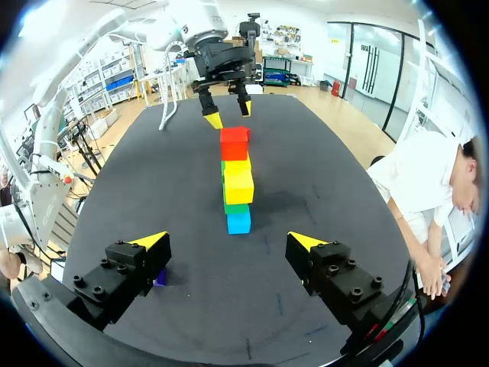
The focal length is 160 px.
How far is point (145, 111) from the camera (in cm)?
57.1
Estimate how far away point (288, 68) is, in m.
3.26
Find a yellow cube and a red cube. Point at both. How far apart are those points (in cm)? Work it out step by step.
Yellow cube: at (238, 180), depth ≈ 17.5 cm
Red cube: at (233, 138), depth ≈ 18.0 cm
Offset in the image plane ≈ 4.8 cm
Depth offset = 18.0 - 17.5 = 0.5 cm
Total distance = sqrt(offset in the image plane^2 + depth offset^2) = sqrt(4.8^2 + 0.5^2) = 4.8 cm
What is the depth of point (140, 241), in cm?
8.0
